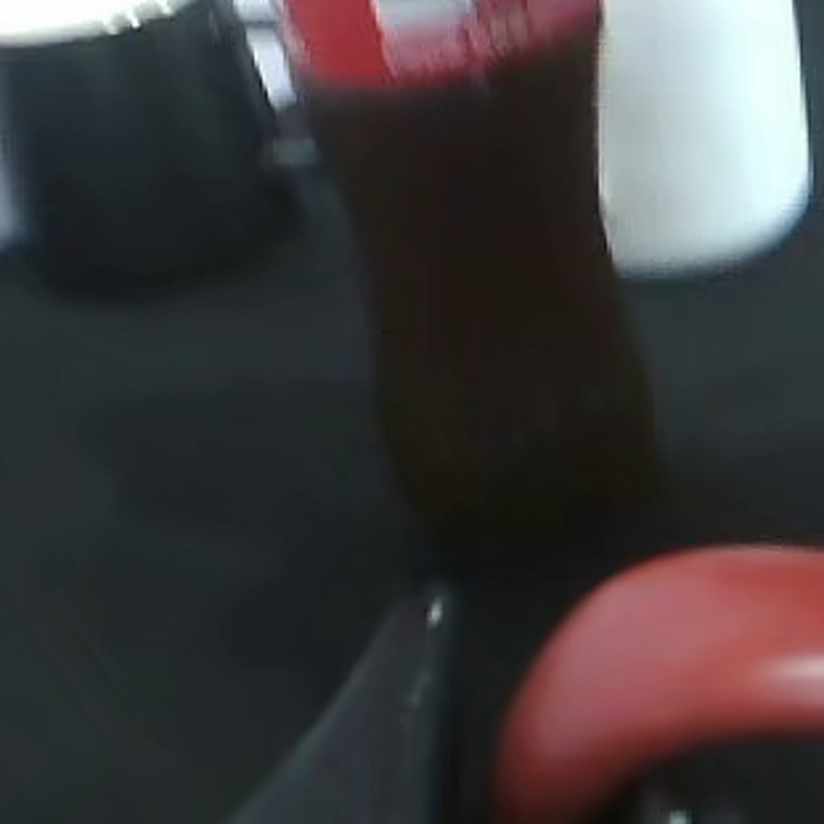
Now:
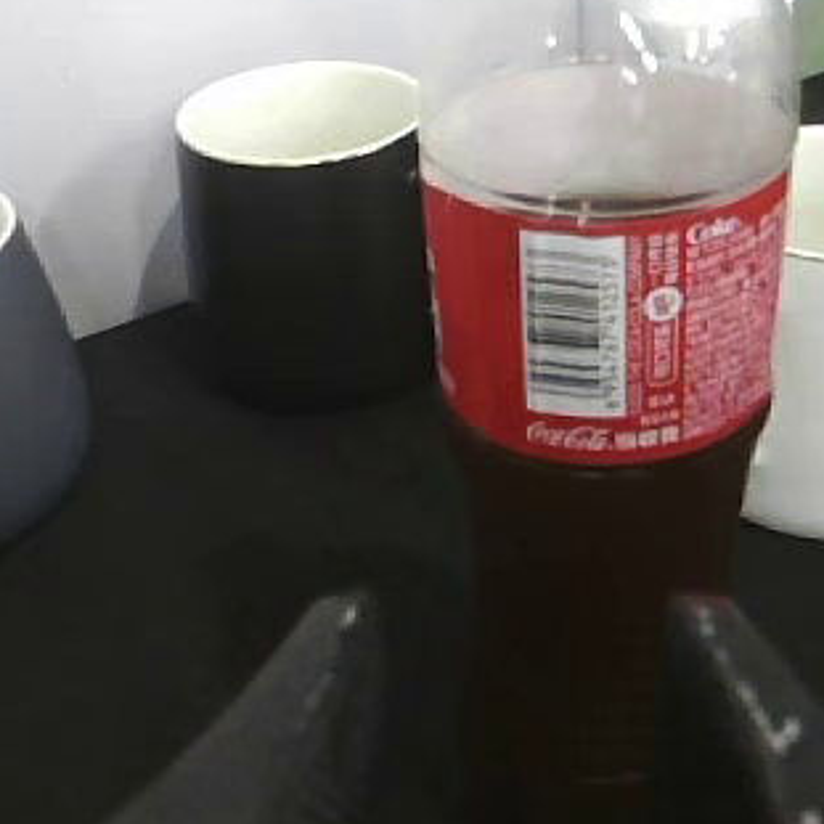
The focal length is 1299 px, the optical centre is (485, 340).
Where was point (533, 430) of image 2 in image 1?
[392, 54]
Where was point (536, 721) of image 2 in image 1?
[456, 400]
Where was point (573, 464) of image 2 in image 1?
[436, 84]
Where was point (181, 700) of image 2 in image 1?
[98, 534]
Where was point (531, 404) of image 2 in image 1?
[384, 26]
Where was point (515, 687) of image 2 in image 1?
[428, 373]
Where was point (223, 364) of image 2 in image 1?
[65, 269]
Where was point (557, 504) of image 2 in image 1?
[429, 134]
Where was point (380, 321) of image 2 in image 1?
[215, 186]
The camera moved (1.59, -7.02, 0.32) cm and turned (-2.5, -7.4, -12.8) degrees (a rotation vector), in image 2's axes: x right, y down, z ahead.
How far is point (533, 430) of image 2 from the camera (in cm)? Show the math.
In image 1: (392, 54)
Lens distortion: small
With the camera's turn undone = (392, 54) rotated by (2.5, 7.4, 12.8) degrees = (632, -1)
Disparity in y = -1 − 430 = -431 px
Pixels from centre = -1 − 340 = -341 px
Depth = (focal length × move down − pixels from centre × move ahead) ÷ disparity = (1299 × (-7.02) − (-341) × 0.32) ÷ (-431) = (-9118.98 − (-109.12)) ÷ (-431) = -9009.86 ÷ (-431) = 20.9 cm
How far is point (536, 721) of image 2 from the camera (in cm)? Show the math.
In image 1: (456, 400)
Lens distortion: small
With the camera's turn undone = (456, 400) rotated by (2.5, 7.4, 12.8) degrees = (617, 355)
Disparity in y = 355 − 721 = -366 px
Pixels from centre = 355 − 340 = 15 px
Depth = (focal length × move down − pixels from centre × move ahead) ÷ disparity = (1299 × (-7.02) − 15 × 0.32) ÷ (-366) = (-9118.98 − 4.8) ÷ (-366) = -9123.78 ÷ (-366) = 24.9 cm
